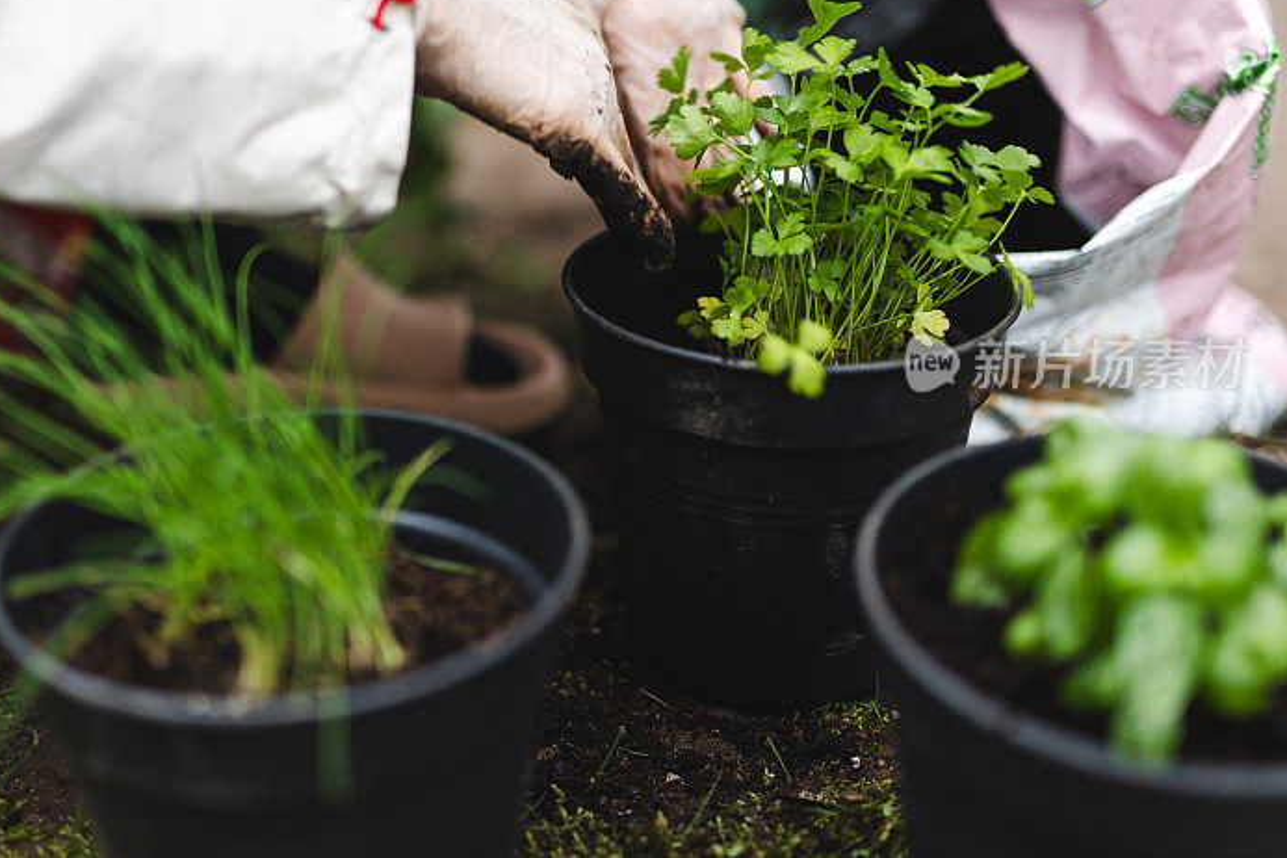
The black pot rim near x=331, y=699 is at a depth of 513 millimetres.
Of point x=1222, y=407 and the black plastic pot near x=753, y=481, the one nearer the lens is the black plastic pot near x=753, y=481.
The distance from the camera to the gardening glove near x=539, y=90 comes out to 697 millimetres.
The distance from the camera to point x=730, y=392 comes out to 678 millimetres.
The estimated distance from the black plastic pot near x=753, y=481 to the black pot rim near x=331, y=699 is 240 millimetres.
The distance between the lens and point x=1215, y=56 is 786 millimetres.
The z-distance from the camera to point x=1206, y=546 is 503 millimetres.
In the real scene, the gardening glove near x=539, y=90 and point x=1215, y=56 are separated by 316 millimetres, point to point.
